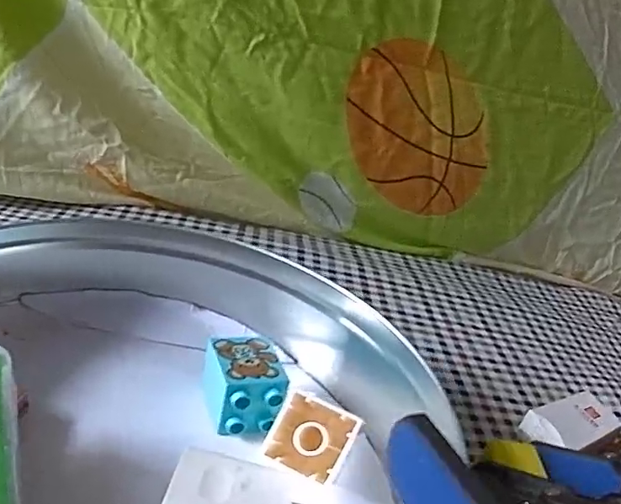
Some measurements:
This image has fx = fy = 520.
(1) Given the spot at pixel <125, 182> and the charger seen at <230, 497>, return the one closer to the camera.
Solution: The charger seen at <230, 497>.
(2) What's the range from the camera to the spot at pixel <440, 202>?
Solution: ~48.9 cm.
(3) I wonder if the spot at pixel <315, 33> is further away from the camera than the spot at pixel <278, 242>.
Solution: No.
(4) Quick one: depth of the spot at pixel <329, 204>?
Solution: ~49.3 cm.
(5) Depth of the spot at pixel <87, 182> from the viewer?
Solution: ~44.5 cm.
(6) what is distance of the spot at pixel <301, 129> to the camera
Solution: ~44.3 cm.
